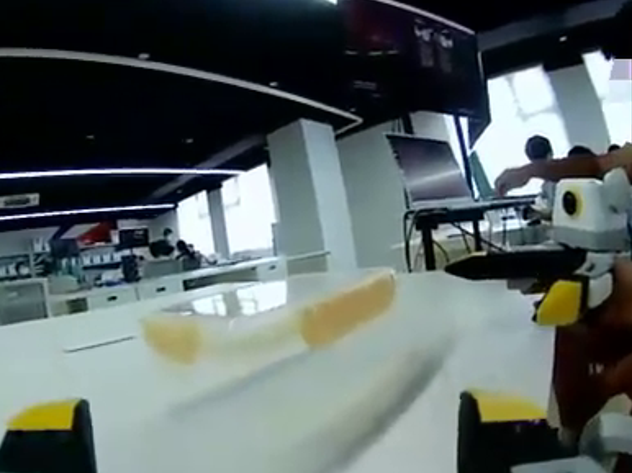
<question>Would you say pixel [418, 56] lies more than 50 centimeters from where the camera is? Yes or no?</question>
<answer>yes</answer>
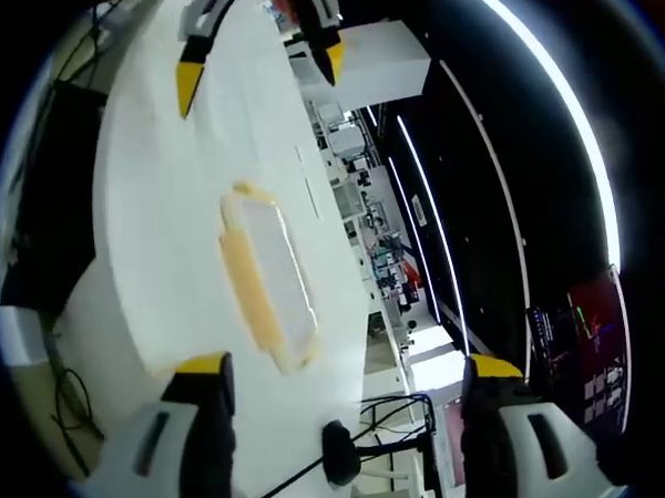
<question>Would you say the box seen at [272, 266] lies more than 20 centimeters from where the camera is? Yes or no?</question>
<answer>yes</answer>
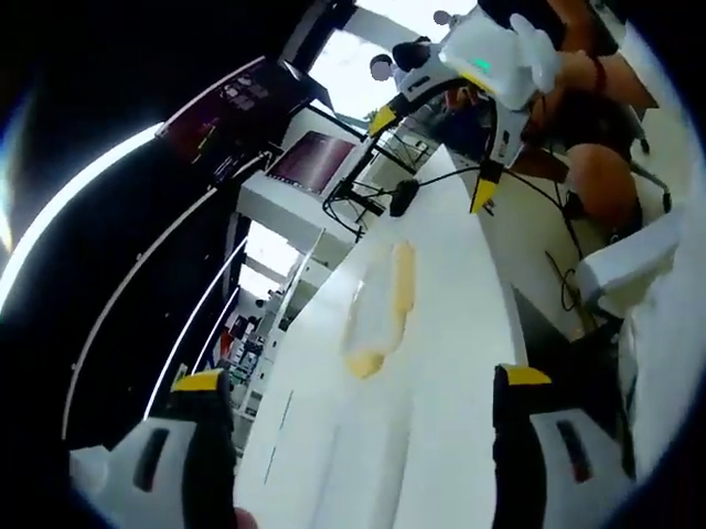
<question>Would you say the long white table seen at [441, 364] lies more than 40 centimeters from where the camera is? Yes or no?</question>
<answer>no</answer>
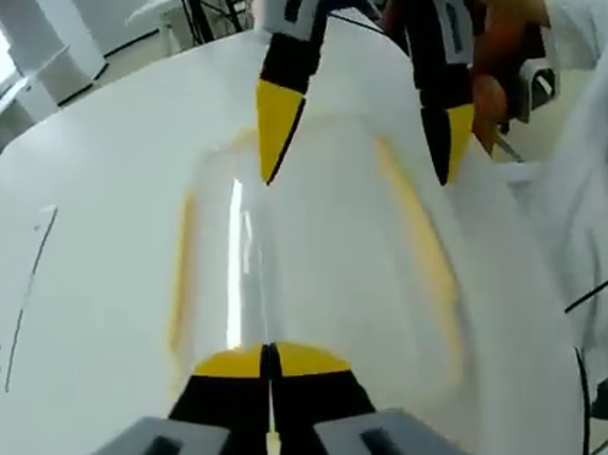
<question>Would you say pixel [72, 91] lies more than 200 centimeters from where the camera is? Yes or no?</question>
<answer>yes</answer>
